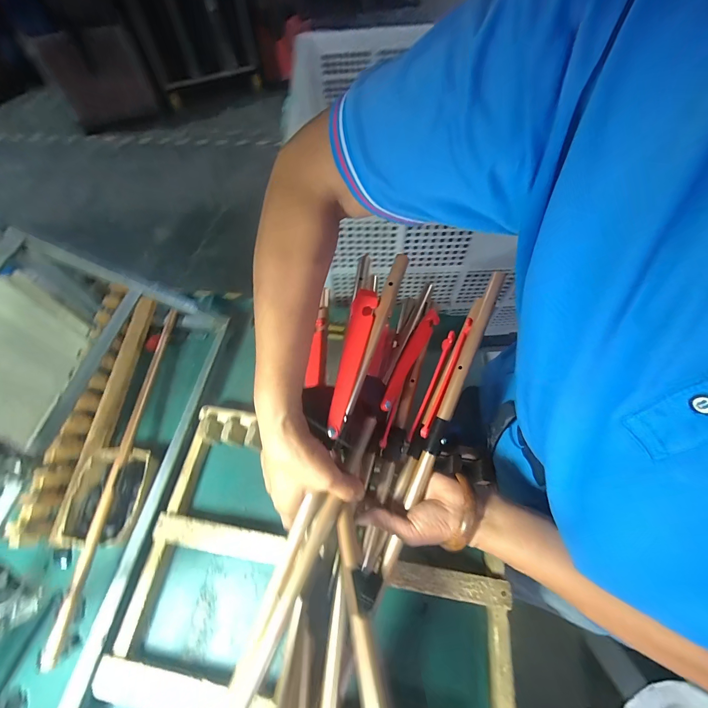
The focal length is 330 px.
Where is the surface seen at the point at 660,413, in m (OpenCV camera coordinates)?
(0.174, 0.034, 0.186)

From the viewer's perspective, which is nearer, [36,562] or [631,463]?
[631,463]

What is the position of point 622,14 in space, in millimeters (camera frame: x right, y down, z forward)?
(113, -143, 138)

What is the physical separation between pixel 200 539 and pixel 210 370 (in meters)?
0.274

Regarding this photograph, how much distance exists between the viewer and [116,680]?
0.395 metres

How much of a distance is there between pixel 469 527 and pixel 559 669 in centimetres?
126.4

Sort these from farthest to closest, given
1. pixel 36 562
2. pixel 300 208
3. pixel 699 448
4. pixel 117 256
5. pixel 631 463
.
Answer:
pixel 117 256, pixel 36 562, pixel 300 208, pixel 631 463, pixel 699 448

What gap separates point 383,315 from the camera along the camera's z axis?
0.345 m

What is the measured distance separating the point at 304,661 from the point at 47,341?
89.4 centimetres

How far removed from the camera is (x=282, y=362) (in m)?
0.291

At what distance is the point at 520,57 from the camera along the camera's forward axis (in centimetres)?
16.6

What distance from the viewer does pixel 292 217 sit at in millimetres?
259

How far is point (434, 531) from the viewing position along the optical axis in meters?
0.331

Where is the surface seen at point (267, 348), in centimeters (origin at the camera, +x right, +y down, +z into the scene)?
(-7.5, -0.4, 28.5)

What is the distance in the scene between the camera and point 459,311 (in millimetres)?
915

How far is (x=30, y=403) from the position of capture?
747mm

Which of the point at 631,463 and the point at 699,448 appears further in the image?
the point at 631,463

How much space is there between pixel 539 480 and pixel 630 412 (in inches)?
7.93

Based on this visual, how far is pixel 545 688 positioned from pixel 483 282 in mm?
1318

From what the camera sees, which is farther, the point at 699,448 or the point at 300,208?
the point at 300,208

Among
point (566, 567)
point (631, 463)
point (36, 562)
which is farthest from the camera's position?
point (36, 562)

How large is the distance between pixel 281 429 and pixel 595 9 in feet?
1.029

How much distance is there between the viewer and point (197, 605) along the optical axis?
471 millimetres
